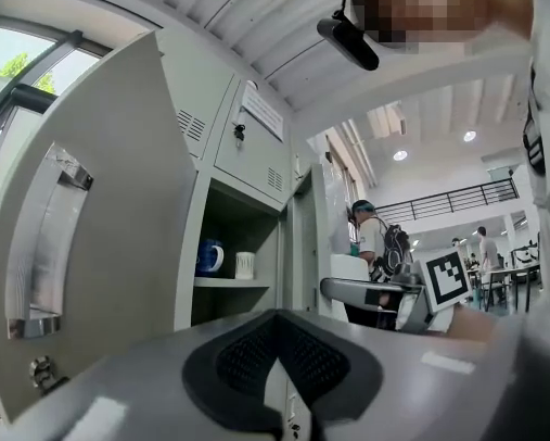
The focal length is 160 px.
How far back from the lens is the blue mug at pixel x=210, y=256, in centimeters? Around 36.7 centimeters
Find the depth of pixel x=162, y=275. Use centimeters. Around 19.5 centimeters
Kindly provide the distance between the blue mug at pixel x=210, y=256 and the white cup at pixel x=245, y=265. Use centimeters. Around 11.5 centimeters
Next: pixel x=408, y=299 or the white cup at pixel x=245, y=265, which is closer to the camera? Pixel x=408, y=299
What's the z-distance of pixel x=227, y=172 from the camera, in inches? Around 14.8 inches
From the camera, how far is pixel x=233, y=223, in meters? Around 0.638 meters
